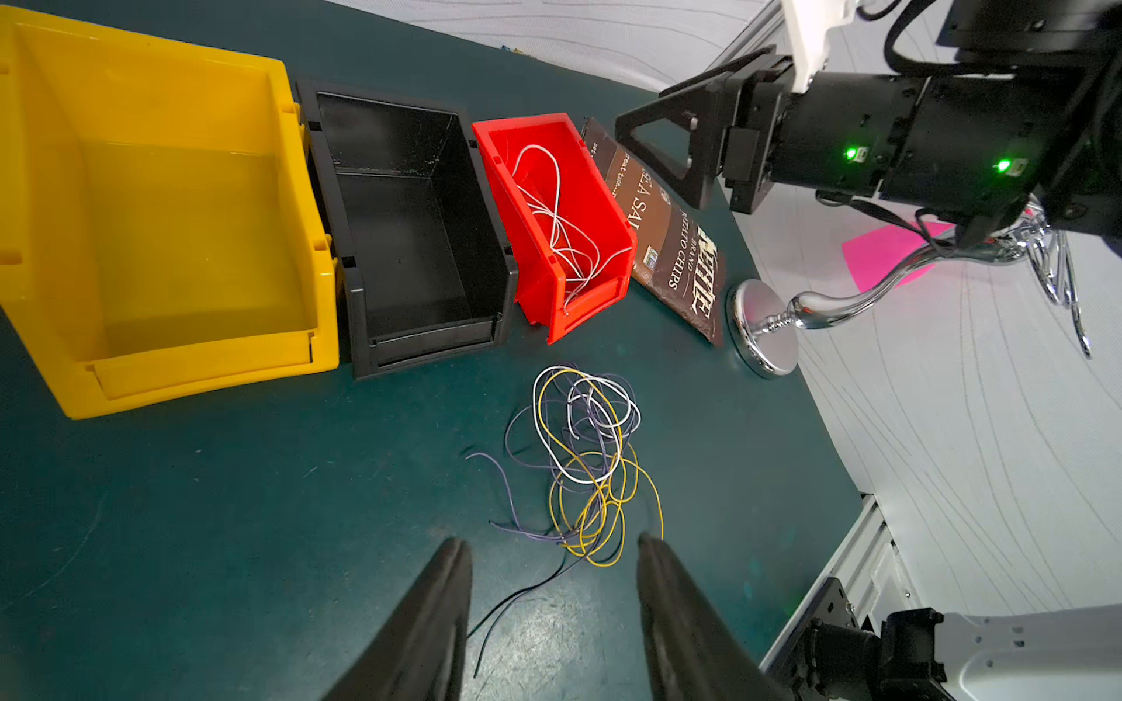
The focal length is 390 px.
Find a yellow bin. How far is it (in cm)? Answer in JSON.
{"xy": [169, 273], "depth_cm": 24.6}
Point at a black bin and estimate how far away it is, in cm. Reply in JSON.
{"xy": [399, 179], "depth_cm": 35.0}
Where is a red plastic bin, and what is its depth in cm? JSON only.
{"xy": [586, 205], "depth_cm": 39.2}
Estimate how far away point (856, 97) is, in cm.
18.8
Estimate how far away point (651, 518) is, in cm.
39.1
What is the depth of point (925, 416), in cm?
57.4
